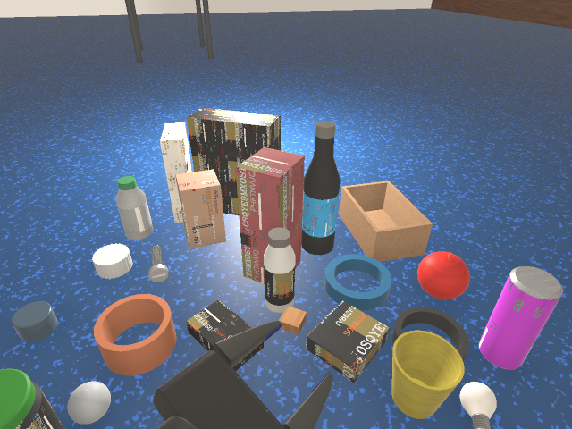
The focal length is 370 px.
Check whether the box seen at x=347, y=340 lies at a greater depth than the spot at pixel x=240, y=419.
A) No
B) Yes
B)
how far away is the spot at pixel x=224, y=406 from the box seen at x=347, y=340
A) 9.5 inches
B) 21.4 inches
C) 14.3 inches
A)
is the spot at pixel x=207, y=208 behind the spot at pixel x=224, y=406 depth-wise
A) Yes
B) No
A)
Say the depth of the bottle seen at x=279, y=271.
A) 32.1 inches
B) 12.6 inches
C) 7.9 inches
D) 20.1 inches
D)
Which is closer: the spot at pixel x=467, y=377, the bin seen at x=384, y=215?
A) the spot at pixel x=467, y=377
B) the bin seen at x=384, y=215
A)
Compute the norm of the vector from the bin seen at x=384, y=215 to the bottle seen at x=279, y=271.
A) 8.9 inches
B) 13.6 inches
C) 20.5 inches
B)
